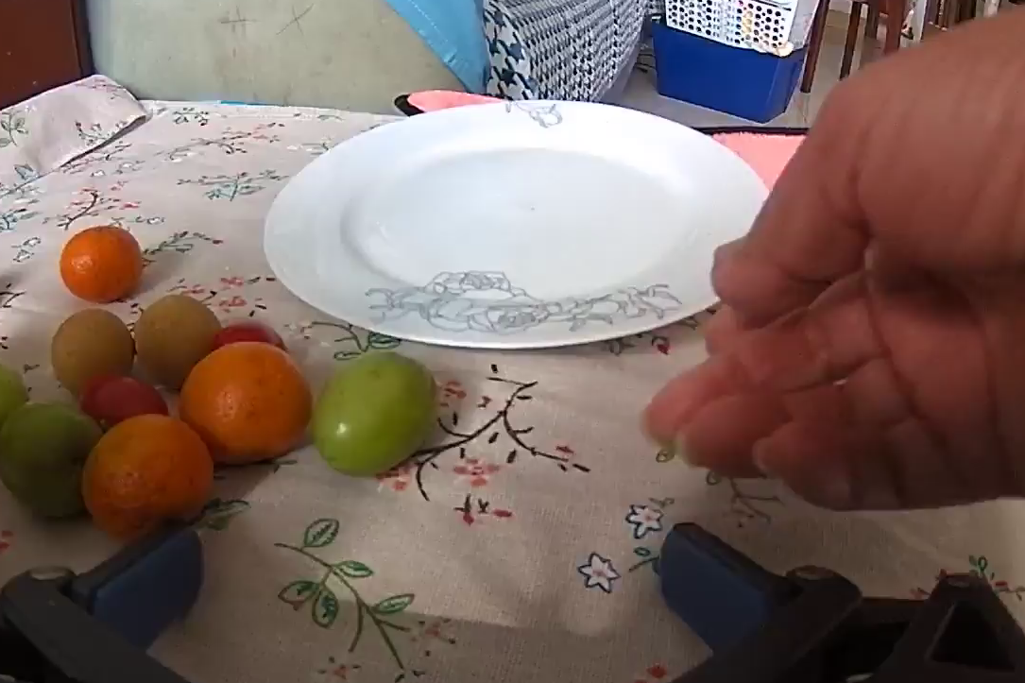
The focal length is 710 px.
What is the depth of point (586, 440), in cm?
18.3
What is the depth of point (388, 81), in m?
0.443
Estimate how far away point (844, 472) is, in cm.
10.5
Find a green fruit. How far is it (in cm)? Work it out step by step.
Location: (374, 414)
Edge pixels: (313, 414), (435, 414)
Apparent size = 435 - 313 = 122 px
Real size ≈ 2.9 cm
Depth = focal length * real size / apparent size = 710 * 2.9 / 122 = 16.9 cm
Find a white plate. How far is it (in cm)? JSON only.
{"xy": [474, 226], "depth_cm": 27.7}
